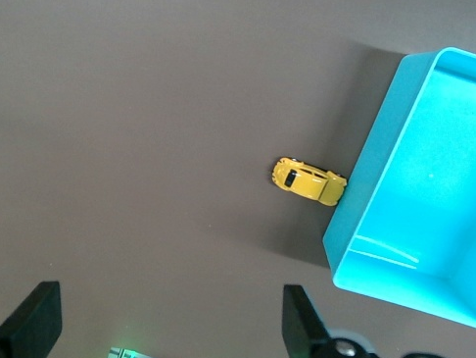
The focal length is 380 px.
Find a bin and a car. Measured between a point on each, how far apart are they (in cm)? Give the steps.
Bin: at (433, 202), depth ≈ 56.8 cm
Car: at (308, 180), depth ≈ 53.5 cm
Difference across the image ≈ 20.3 cm
Depth difference = 56.8 − 53.5 = 3.3 cm
Total distance = √(difference across the image² + depth difference²) = √(20.3² + 3.3²) = 20.6 cm
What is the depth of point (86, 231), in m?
0.612
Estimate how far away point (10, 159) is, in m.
0.584
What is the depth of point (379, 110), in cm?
53.4
